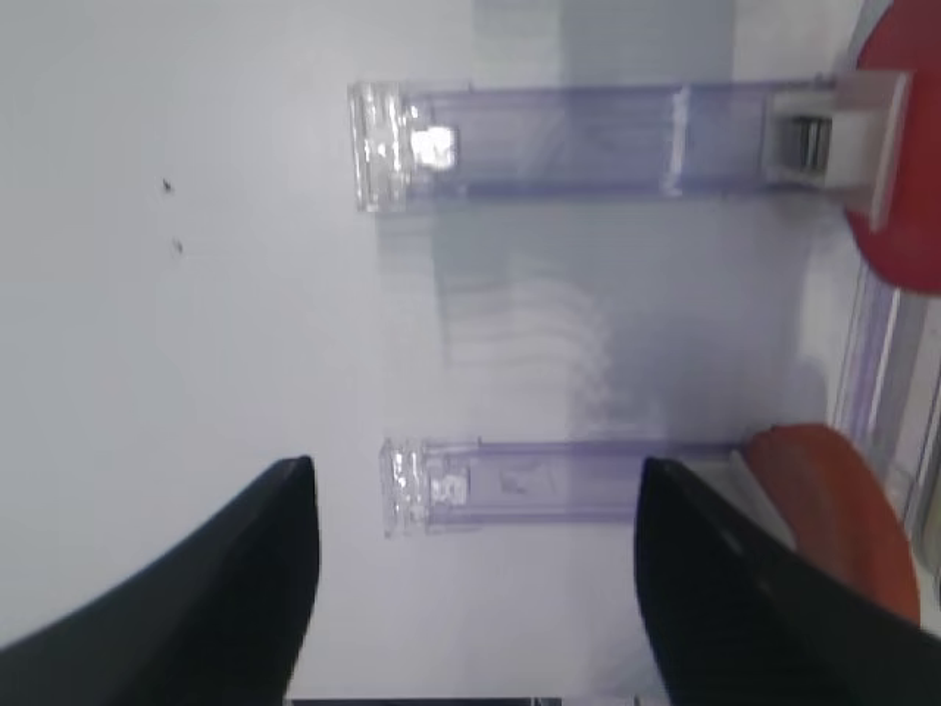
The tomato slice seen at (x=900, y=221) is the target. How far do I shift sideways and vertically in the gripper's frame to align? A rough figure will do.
109mm to the right, 26mm up.

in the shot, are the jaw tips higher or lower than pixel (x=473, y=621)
Higher.

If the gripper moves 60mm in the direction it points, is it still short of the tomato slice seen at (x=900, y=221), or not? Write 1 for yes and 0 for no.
1

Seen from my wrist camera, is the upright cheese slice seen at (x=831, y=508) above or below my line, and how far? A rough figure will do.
45mm down.

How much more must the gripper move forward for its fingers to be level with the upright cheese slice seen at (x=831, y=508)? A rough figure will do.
55mm.

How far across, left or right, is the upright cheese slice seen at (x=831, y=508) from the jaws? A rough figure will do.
93mm to the right.

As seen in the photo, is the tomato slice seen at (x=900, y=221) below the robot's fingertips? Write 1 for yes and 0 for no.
0.

